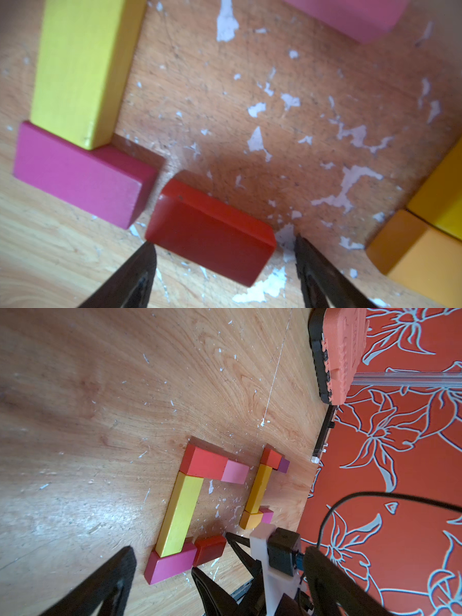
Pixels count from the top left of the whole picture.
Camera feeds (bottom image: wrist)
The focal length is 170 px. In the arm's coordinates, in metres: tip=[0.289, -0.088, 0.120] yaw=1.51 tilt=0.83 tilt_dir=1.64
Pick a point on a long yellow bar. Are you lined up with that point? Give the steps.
Long yellow bar: at (180, 513)
Spot straight below the gripper: (136, 486)
Error right in the picture ≈ 0.036 m
Error up in the picture ≈ -0.043 m
Picture right, in the arm's axes = (cos(yaw), sin(yaw)) = (cos(1.51), sin(1.51)) = (0.061, 0.998)
Picture up, in the arm's axes = (-sin(yaw), cos(yaw)) = (-0.998, 0.061)
Move = error right × picture right + error up × picture up = 0.036 × (0.061, 0.998) + (-0.043) × (-0.998, 0.061) = (0.045, 0.033) m
New position = tip + move = (0.289, -0.088) + (0.045, 0.033) = (0.334, -0.055) m
Distance to move = √(0.045² + 0.033²) = 0.056 m
Lined up (within 0.02 m)? 0.056 ≥ 0.02, so no
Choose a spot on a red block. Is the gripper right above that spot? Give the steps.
Red block: at (270, 457)
Spot straight below the gripper: (136, 486)
Error right in the picture ≈ 0.235 m
Error up in the picture ≈ -0.037 m, ignoring height (the point only appears above the landing spot because of the viewpoint)
Picture right, in the arm's axes = (cos(yaw), sin(yaw)) = (cos(1.51), sin(1.51)) = (0.061, 0.998)
Picture up, in the arm's axes = (-sin(yaw), cos(yaw)) = (-0.998, 0.061)
Move = error right × picture right + error up × picture up = 0.235 × (0.061, 0.998) + (-0.037) × (-0.998, 0.061) = (0.051, 0.232) m
New position = tip + move = (0.289, -0.088) + (0.051, 0.232) = (0.340, 0.144) m
Distance to move = √(0.051² + 0.232²) = 0.238 m
Lined up (within 0.02 m)? 0.238 ≥ 0.02, so no
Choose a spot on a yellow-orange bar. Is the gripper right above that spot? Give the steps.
Yellow-orange bar: at (257, 489)
Spot straight below the gripper: (136, 486)
Error right in the picture ≈ 0.206 m
Error up in the picture ≈ -0.090 m
Picture right, in the arm's axes = (cos(yaw), sin(yaw)) = (cos(1.51), sin(1.51)) = (0.061, 0.998)
Picture up, in the arm's axes = (-sin(yaw), cos(yaw)) = (-0.998, 0.061)
Move = error right × picture right + error up × picture up = 0.206 × (0.061, 0.998) + (-0.090) × (-0.998, 0.061) = (0.102, 0.200) m
New position = tip + move = (0.289, -0.088) + (0.102, 0.200) = (0.391, 0.112) m
Distance to move = √(0.102² + 0.200²) = 0.225 m
Lined up (within 0.02 m)? 0.225 ≥ 0.02, so no
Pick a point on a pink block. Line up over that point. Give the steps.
Pink block: at (235, 473)
Spot straight below the gripper: (136, 486)
Error right in the picture ≈ 0.132 m
Error up in the picture ≈ -0.031 m, ignoring height (the point only appears above the landing spot because of the viewpoint)
Picture right, in the arm's axes = (cos(yaw), sin(yaw)) = (cos(1.51), sin(1.51)) = (0.061, 0.998)
Picture up, in the arm's axes = (-sin(yaw), cos(yaw)) = (-0.998, 0.061)
Move = error right × picture right + error up × picture up = 0.132 × (0.061, 0.998) + (-0.031) × (-0.998, 0.061) = (0.039, 0.130) m
New position = tip + move = (0.289, -0.088) + (0.039, 0.130) = (0.328, 0.042) m
Distance to move = √(0.039² + 0.130²) = 0.136 m
Already lined up (within 0.02 m)? 0.136 ≥ 0.02, so no
